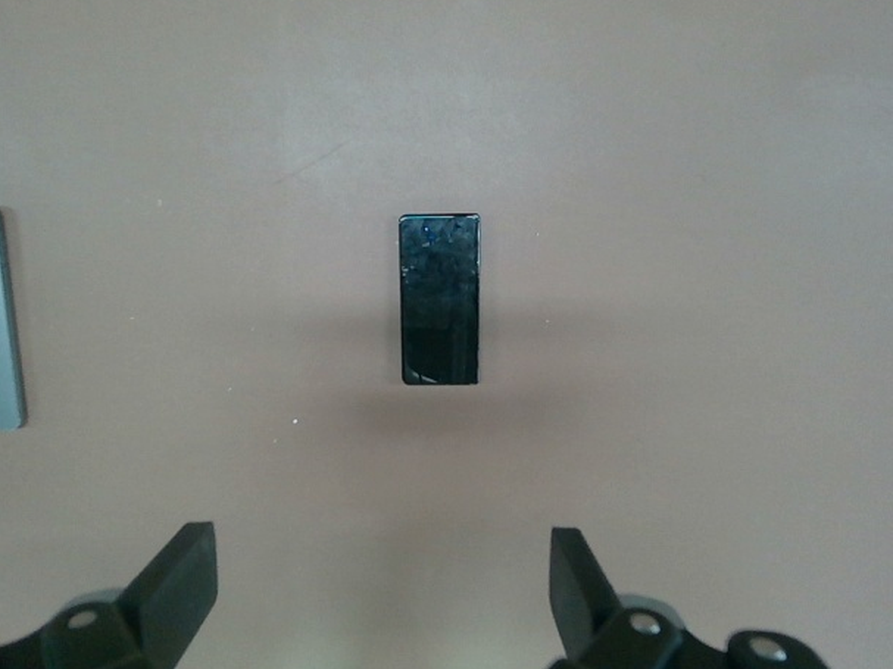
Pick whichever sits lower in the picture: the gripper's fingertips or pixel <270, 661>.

pixel <270, 661>

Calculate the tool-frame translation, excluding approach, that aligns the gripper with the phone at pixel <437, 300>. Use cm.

right: 2.5 cm, then up: 4.8 cm

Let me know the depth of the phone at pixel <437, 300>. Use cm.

approx. 51.6 cm

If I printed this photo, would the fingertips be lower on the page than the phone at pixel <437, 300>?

yes

